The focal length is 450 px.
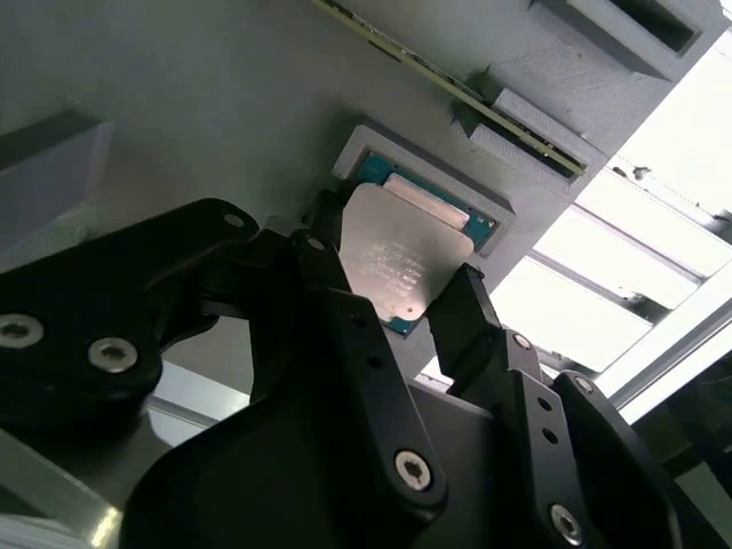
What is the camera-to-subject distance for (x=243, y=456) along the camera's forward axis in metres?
0.06

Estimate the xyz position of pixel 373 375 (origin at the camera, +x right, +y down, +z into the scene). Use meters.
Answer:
(0.002, 0.017, 0.074)

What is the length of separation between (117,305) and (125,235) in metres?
0.02

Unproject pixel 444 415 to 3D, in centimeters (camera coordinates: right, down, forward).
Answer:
(1.5, 2.7, 8.4)

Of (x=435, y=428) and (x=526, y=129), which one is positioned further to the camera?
(x=526, y=129)

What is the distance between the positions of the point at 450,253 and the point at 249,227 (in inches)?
2.59

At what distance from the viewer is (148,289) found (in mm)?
76

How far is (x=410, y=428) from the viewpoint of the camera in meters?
0.07

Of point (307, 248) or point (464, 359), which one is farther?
point (464, 359)

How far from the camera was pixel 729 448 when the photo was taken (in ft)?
4.25

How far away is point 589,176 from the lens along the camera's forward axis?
5.69 inches

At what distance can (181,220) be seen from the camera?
9.5cm

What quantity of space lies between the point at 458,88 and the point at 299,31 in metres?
0.05

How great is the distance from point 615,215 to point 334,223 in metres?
0.10

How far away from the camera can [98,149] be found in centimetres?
14.5

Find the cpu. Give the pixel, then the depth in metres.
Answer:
(403, 255), 0.144 metres

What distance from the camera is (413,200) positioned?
0.14m

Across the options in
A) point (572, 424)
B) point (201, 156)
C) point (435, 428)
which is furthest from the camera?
point (201, 156)
